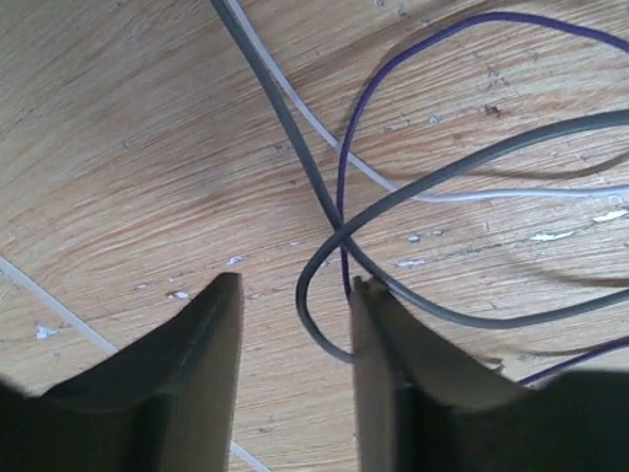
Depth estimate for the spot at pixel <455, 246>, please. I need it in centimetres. The camera is 16 centimetres from the spot at pixel <455, 246>.
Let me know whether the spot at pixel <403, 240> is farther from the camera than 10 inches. No
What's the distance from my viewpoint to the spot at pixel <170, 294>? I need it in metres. The camera is 0.19 metres from the spot at pixel <170, 294>.
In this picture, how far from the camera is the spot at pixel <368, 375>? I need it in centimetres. Maybe 12 centimetres.
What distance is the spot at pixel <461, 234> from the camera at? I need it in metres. 0.16 metres.
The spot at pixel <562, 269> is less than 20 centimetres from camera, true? Yes
